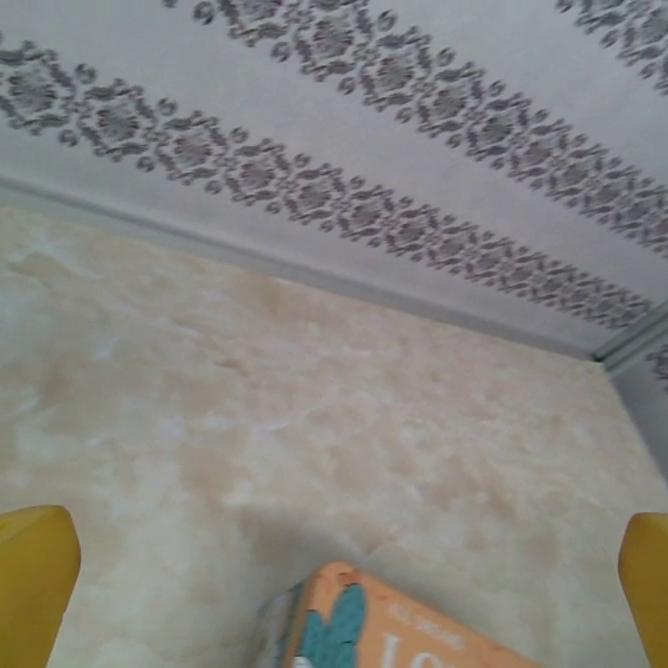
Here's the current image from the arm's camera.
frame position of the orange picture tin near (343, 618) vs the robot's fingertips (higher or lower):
lower
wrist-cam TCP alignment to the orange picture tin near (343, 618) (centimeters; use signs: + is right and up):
-0.2, -18.0
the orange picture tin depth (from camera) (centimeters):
28.0
